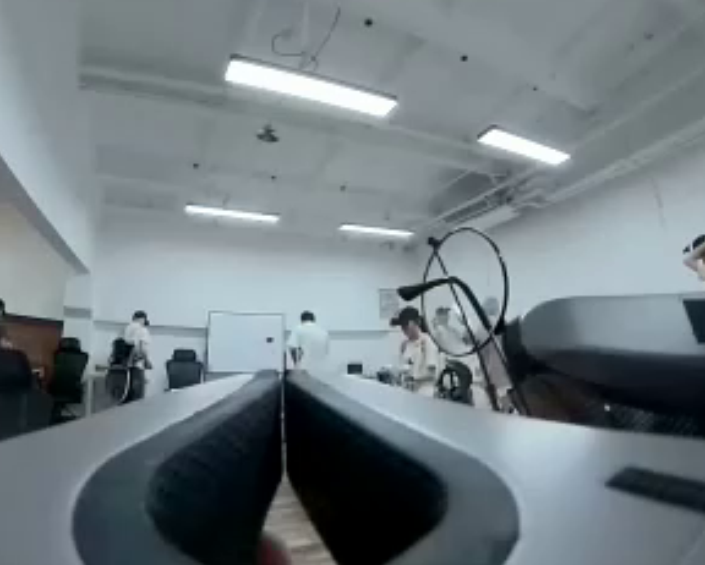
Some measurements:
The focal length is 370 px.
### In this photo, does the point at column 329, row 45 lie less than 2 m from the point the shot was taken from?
no

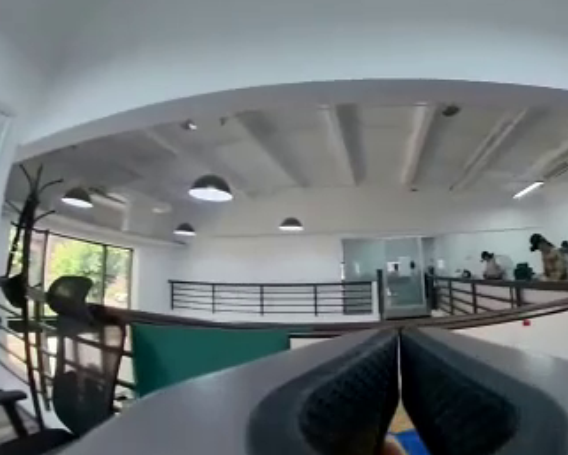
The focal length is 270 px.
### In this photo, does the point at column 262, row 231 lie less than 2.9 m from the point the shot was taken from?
no

